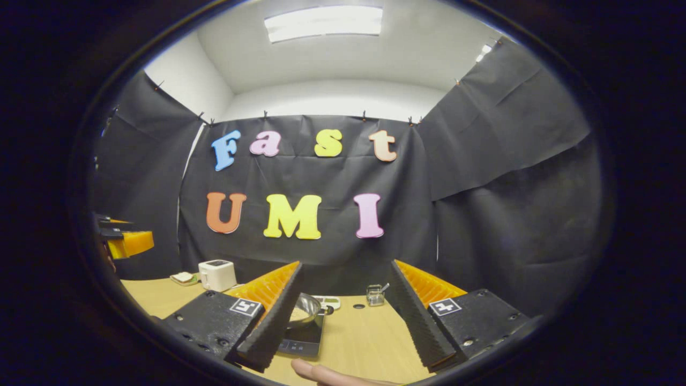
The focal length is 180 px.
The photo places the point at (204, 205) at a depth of 95.3 cm.
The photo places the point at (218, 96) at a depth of 192.2 cm.
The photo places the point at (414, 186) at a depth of 109.7 cm.
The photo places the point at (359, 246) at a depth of 99.0 cm.
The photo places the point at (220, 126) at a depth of 122.6 cm.
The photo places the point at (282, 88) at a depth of 237.1 cm.
